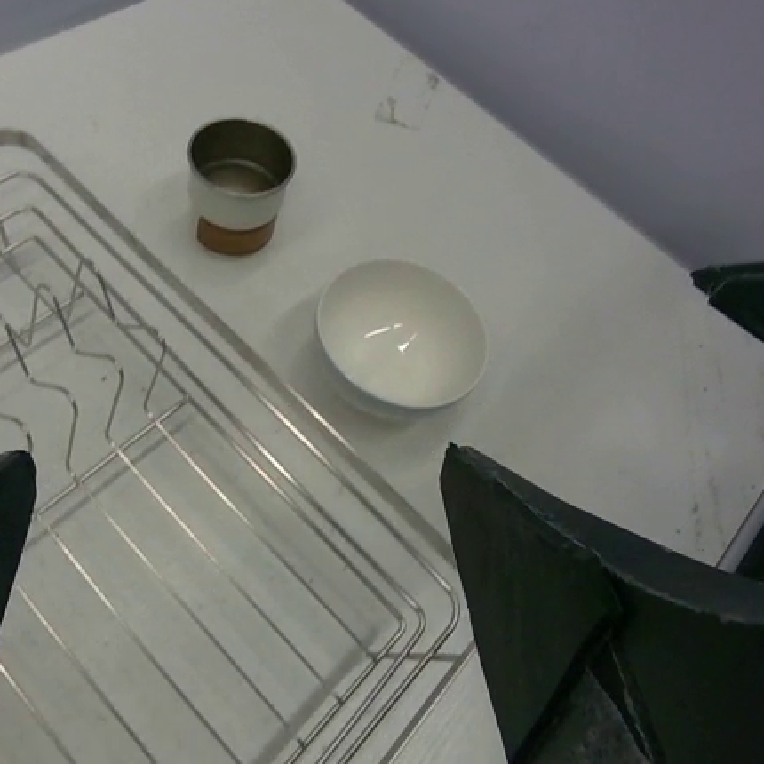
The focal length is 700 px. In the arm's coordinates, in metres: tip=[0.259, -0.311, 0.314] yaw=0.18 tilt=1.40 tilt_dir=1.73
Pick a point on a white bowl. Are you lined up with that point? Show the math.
White bowl: at (404, 342)
Where the gripper would land if lowered straight down: (193, 653)
Error right in the picture ≈ 0.147 m
Error up in the picture ≈ 0.222 m
Picture right, in the arm's axes = (cos(yaw), sin(yaw)) = (cos(0.18), sin(0.18)) = (0.984, 0.179)
Picture up, in the arm's axes = (-sin(yaw), cos(yaw)) = (-0.179, 0.984)
Move = error right × picture right + error up × picture up = 0.147 × (0.984, 0.179) + 0.222 × (-0.179, 0.984) = (0.105, 0.245) m
Goal = tip + move = (0.259, -0.311) + (0.105, 0.245) = (0.364, -0.066) m
Distance to move = √(0.105² + 0.245²) = 0.267 m
Lined up (within 0.02 m)? 0.267 ≥ 0.02, so no
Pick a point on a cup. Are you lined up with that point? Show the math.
Cup: at (242, 164)
Where the gripper would land if lowered straight down: (193, 653)
Error right in the picture ≈ 0.014 m
Error up in the picture ≈ 0.343 m
Picture right, in the arm's axes = (cos(yaw), sin(yaw)) = (cos(0.18), sin(0.18)) = (0.984, 0.179)
Picture up, in the arm's axes = (-sin(yaw), cos(yaw)) = (-0.179, 0.984)
Move = error right × picture right + error up × picture up = 0.014 × (0.984, 0.179) + 0.343 × (-0.179, 0.984) = (-0.048, 0.340) m
Goal = tip + move = (0.259, -0.311) + (-0.048, 0.340) = (0.211, 0.029) m
Distance to move = √((-0.048)² + 0.340²) = 0.343 m
Lined up (within 0.02 m)? 0.343 ≥ 0.02, so no
